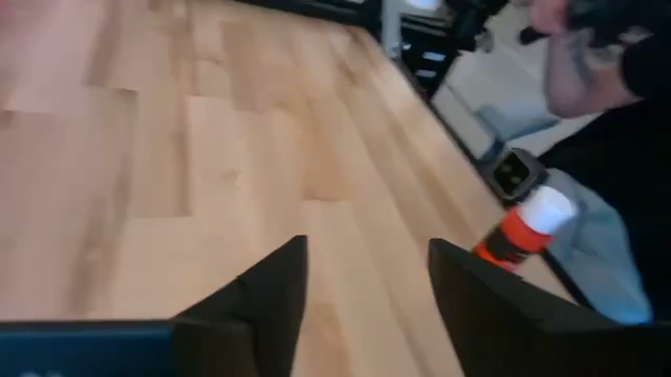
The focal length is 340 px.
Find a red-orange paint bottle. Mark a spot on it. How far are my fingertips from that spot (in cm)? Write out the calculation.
Where the fingertips would meet: at (370, 250), depth ≈ 11.0 cm
Red-orange paint bottle: at (518, 239), depth ≈ 24.0 cm
Ahead = object depth - fingertip depth = 24.0 - 11.0 = 13.0 cm
Right of the fingertips ≈ 11.8 cm
Down from the fingertips ≈ 1.5 cm
Distance = √(ahead² + right² + down²) = √(13.0² + 11.8² + 1.5²) = 17.6 cm
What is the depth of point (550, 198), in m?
0.229
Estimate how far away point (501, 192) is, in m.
0.377
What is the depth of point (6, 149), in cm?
23.7
